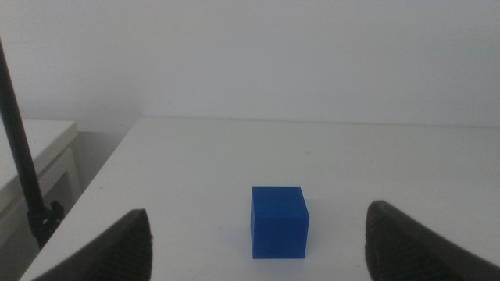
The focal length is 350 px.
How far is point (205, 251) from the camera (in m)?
0.356
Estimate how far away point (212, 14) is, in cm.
56.6
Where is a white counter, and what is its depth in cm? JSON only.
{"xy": [312, 148], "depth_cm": 56.0}
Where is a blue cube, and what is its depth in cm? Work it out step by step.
Location: (280, 221)
Edges: (280, 186), (280, 258)
Apparent size = 258 - 186 = 72 px
Physical size ~ 6.9 cm
Depth = focal length * physical size / apparent size = 350 * 6.9 / 72 = 33.5 cm
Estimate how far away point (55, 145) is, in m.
0.574
